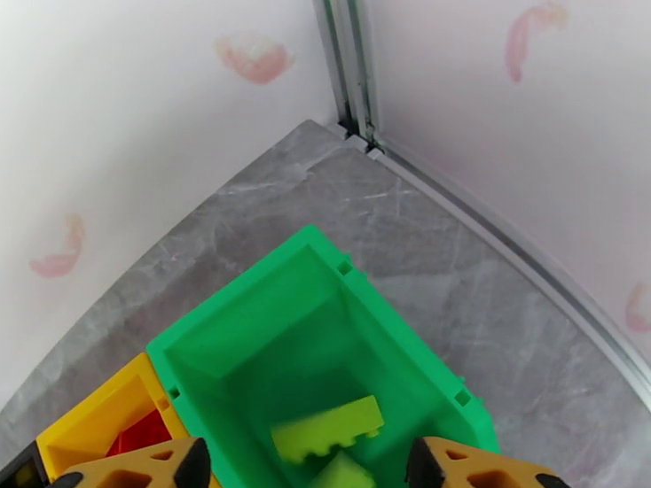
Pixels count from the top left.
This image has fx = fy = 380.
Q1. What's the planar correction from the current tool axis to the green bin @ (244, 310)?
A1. 3.7 centimetres to the left; 3.3 centimetres down

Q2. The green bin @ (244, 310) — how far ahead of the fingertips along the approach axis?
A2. 12.3 centimetres

